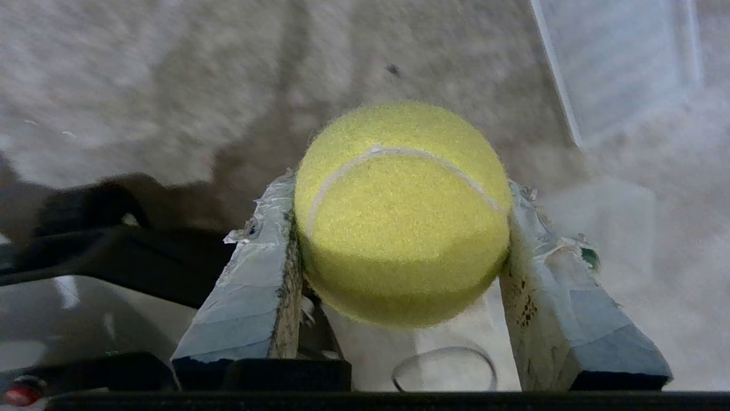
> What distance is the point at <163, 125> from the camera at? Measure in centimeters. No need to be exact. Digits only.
49
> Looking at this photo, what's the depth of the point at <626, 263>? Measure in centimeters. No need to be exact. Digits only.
66
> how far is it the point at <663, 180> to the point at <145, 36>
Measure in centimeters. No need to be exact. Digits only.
77
